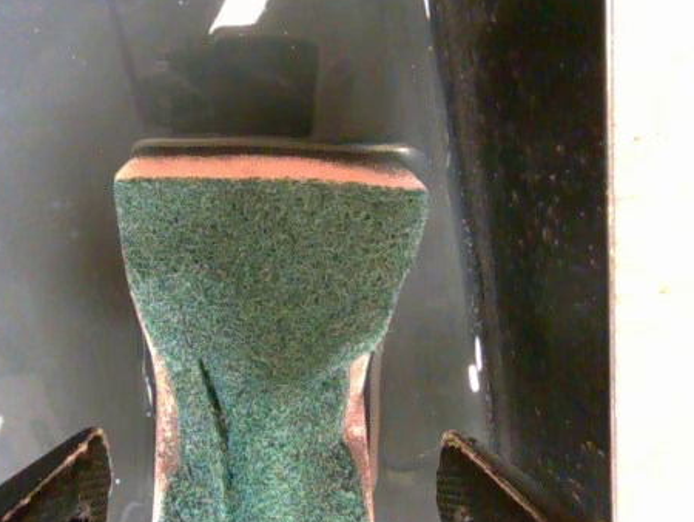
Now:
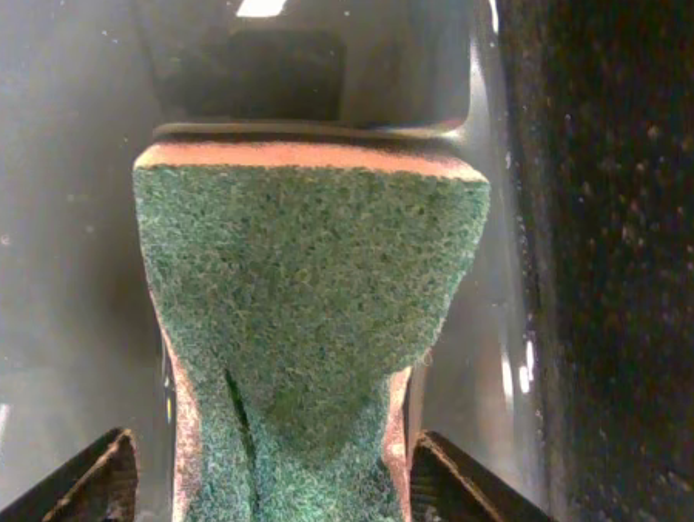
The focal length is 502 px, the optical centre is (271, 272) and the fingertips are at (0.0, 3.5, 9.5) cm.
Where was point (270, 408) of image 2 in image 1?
[239, 393]
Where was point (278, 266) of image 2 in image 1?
[243, 266]
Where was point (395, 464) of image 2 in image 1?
[356, 444]
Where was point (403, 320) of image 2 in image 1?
[355, 312]
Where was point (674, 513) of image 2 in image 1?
[594, 478]
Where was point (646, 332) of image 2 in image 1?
[565, 320]
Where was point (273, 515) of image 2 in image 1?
[245, 491]
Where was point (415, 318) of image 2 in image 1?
[366, 311]
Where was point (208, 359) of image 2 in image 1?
[184, 350]
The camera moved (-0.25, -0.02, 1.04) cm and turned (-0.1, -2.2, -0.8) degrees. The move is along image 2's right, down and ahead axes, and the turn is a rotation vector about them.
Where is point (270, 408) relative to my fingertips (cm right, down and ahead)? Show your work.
Same point in image 1: (239, 393)
Lens distortion: small
With the camera's turn undone = (239, 393) rotated by (0.1, 2.2, 0.8) degrees = (257, 392)
Shift in y = 392 - 408 = -16 px
Pixels from centre = 392 - 272 = 120 px
Depth = (focal length * move down - pixels from centre * move ahead) / shift = (502 * (-0.02) - 120 * 1.04) / (-16) = (-10.04 - 124.8) / (-16) = -134.84 / (-16) = 8.4 cm
Right of the camera = (x - centre x) * depth / focal length = (270 - 271) * 8.4 / 502 = 0.0 cm
Down from the camera = (y - centre y) * depth / focal length = (408 - 272) * 8.4 / 502 = 2.3 cm
Offset = (right, down, depth) - fingertips = (0.0, 2.3, 8.4) - (0.0, 3.5, 9.5) = (0.0, -1.2, -1.1) cm
Between the fingers? maybe
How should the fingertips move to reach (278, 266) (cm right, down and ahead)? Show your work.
Same point in image 1: (243, 266)
Lens distortion: small
With the camera's turn undone = (243, 266) rotated by (0.1, 2.2, 0.8) degrees = (262, 265)
Shift in x = 262 - 278 = -16 px
Pixels from centre = 262 - 271 = -9 px
Depth = (focal length * move right - pixels from centre * move ahead) / shift = (502 * (-0.25) - (-9) * 1.04) / (-16) = (-125.5 - (-9.36)) / (-16) = -116.14 / (-16) = 7.3 cm
Right of the camera = (x - centre x) * depth / focal length = (278 - 271) * 7.3 / 502 = 0.1 cm
Down from the camera = (y - centre y) * depth / focal length = (266 - 272) * 7.3 / 502 = -0.1 cm
Offset = (right, down, depth) - fingertips = (0.1, -0.1, 7.3) - (0.0, 3.5, 9.5) = (0.1, -3.6, -2.2) cm
Between the fingers? no
